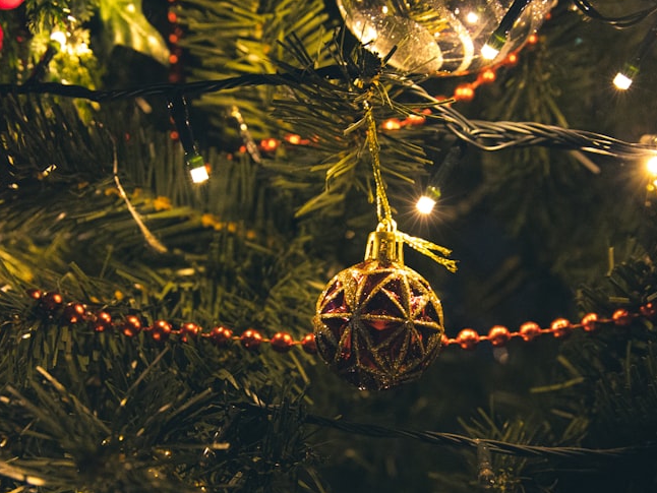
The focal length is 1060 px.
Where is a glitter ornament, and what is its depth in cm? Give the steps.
Location: (379, 318)
Edges: (373, 387), (385, 229)
Apparent span = sqrt((385 - 373)^2 + (387 - 229)^2) = 158 px
Real span ≈ 6.4 cm
Depth = focal length * real span / apparent span = 1060 * 6.4 / 158 = 42.9 cm
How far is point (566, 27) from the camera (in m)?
0.552
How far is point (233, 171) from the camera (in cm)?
52.8
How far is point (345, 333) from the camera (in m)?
0.424
